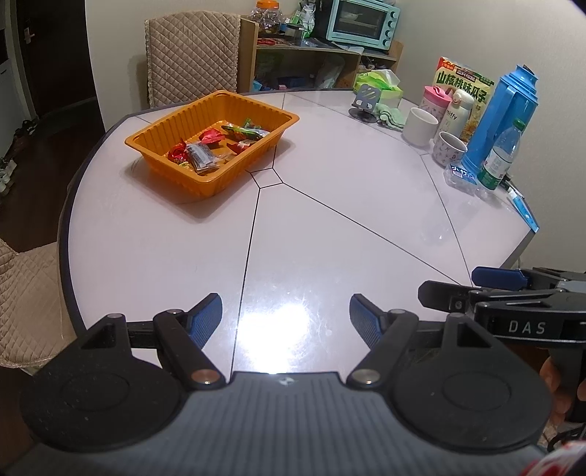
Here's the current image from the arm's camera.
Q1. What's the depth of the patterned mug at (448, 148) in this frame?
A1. 0.568 m

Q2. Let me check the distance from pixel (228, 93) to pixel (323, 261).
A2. 0.441 m

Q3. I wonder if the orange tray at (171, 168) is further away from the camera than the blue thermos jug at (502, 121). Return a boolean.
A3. False

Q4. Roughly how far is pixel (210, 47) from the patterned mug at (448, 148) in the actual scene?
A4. 1.078 m

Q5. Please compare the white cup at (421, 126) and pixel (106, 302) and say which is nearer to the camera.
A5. Pixel (106, 302)

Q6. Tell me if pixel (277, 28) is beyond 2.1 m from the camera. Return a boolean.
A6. False

